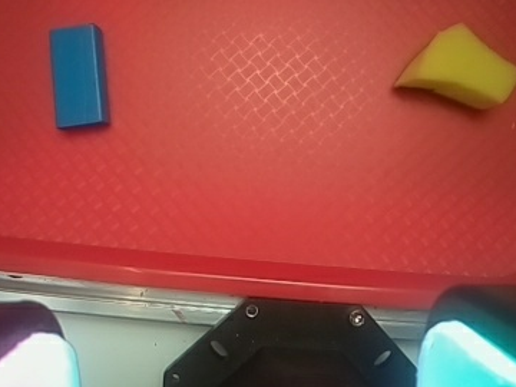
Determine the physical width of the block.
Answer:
1.2 in
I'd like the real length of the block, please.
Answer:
2.5 in
